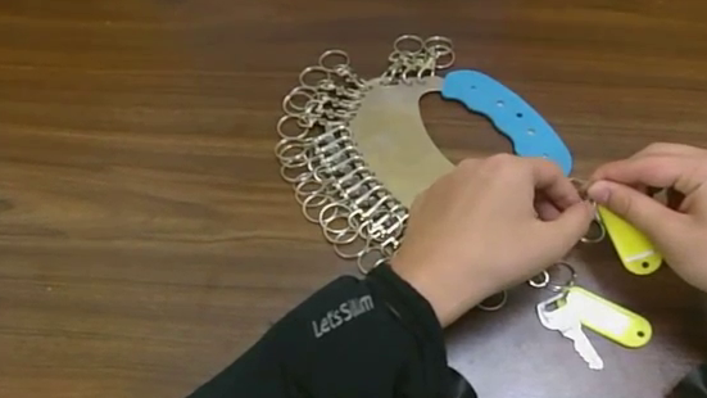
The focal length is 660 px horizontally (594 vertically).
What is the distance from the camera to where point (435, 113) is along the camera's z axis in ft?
1.557

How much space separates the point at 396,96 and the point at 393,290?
0.216 meters

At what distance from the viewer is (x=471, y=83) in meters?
0.486

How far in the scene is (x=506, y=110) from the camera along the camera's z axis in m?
0.470

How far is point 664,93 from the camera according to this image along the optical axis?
1.559ft

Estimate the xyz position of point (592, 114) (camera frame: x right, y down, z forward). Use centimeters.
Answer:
(17.1, -6.7, 46.8)

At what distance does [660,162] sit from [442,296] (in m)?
0.144

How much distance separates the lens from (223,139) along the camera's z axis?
0.471m

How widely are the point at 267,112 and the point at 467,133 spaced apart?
0.144 meters

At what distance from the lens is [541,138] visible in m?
0.455

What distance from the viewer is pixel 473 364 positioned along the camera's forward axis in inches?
14.77

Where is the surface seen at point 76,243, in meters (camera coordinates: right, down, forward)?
(-0.178, 0.032, 0.435)

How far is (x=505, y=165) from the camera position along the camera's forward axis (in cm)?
33.8

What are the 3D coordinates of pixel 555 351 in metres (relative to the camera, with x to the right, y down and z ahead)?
(0.119, 0.099, 0.378)

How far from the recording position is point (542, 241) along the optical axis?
0.330 m
